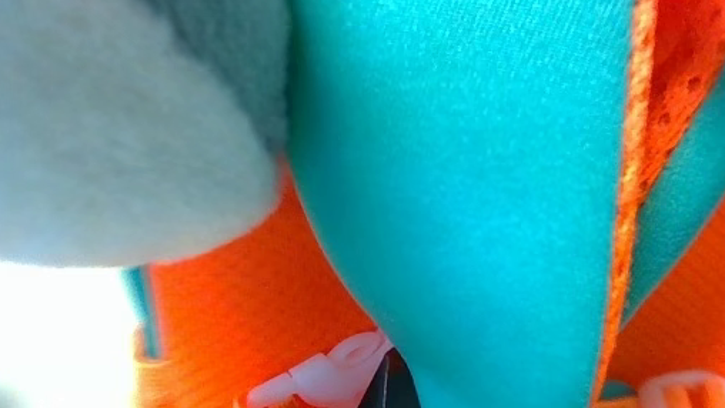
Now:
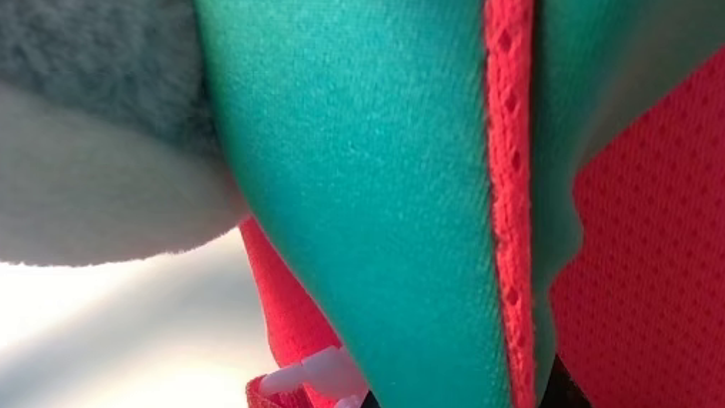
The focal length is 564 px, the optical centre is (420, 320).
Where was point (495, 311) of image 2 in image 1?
moved
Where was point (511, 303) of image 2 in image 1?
moved
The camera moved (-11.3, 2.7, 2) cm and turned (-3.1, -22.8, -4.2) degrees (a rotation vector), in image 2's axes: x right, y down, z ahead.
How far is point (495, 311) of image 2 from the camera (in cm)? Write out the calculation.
Match in image 1: it moved, so can't triangulate
Depth ≈ 6.1 cm
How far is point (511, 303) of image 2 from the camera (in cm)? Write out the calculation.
Match in image 1: it moved, so can't triangulate
Depth ≈ 6.1 cm
